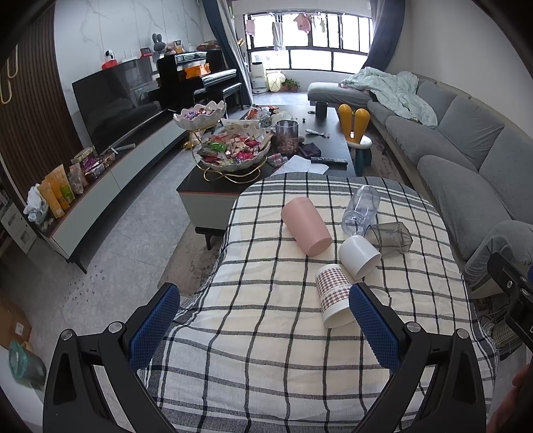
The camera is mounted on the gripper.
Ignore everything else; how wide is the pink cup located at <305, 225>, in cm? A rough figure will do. 7 cm
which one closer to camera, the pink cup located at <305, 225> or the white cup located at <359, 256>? The white cup
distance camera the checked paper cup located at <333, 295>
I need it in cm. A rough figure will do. 28 cm
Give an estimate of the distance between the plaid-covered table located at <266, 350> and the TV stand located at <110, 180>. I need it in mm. 1507 mm
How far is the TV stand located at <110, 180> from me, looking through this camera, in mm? 1147 mm
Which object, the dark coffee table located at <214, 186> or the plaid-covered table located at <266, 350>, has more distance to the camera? The dark coffee table
